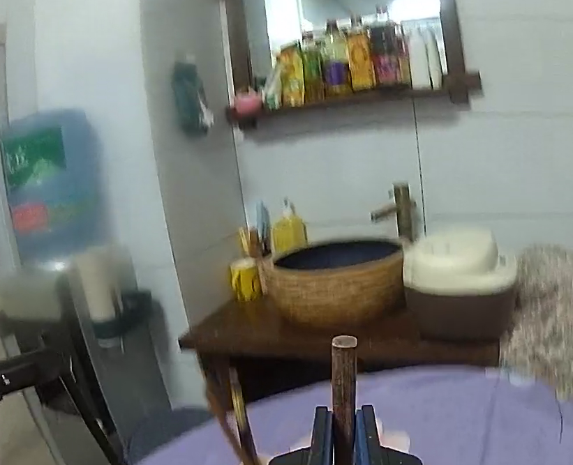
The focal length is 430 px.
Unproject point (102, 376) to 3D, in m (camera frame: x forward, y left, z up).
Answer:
(1.020, 0.500, -0.358)

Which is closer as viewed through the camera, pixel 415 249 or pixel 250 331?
pixel 415 249

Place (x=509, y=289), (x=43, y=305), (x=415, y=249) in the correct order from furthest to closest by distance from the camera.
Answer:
1. (x=43, y=305)
2. (x=415, y=249)
3. (x=509, y=289)

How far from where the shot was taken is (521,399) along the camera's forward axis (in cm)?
54.0

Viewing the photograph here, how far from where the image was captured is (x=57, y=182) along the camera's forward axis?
3.241ft

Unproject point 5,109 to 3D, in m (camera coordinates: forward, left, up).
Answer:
(1.118, 0.895, 0.429)

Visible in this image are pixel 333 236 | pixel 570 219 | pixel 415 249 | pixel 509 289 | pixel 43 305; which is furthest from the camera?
pixel 333 236

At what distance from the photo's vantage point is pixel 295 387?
1.230m

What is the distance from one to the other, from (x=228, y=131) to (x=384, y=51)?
1.880 feet

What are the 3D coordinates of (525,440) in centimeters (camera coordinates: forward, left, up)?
(45.7, -31.7, -27.1)

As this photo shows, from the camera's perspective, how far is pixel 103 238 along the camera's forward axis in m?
1.145

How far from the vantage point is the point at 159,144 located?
1.091 meters

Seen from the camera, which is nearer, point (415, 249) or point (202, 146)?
point (415, 249)

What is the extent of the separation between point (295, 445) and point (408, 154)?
3.003 feet

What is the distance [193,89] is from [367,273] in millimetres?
711

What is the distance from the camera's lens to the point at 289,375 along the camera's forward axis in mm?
1290

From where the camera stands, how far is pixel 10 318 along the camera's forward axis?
1.045 meters

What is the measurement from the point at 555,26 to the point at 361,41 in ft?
1.852

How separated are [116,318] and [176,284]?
7.90 inches

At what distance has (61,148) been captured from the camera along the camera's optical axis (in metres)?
0.987

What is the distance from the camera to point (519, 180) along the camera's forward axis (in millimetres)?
1099

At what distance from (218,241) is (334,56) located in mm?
649

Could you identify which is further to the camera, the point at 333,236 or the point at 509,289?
the point at 333,236
